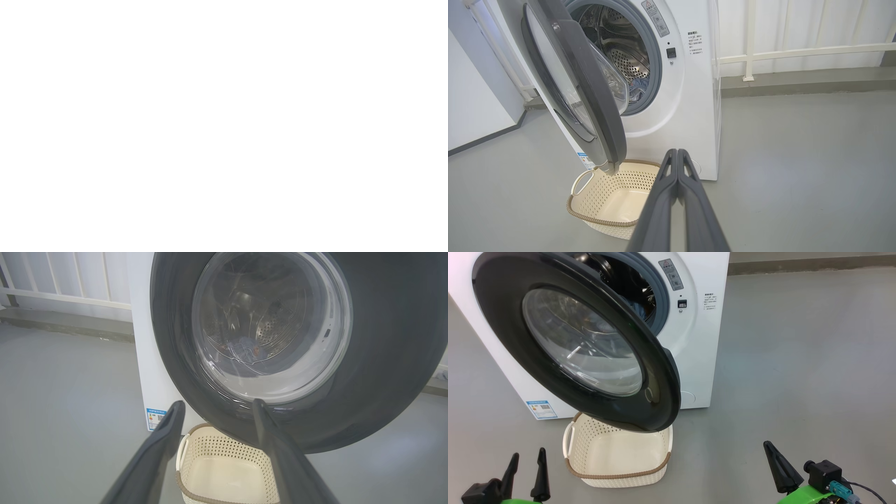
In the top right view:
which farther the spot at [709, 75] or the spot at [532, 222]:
the spot at [532, 222]
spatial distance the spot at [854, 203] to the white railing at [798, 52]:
37.2 inches
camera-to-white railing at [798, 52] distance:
41.4 inches
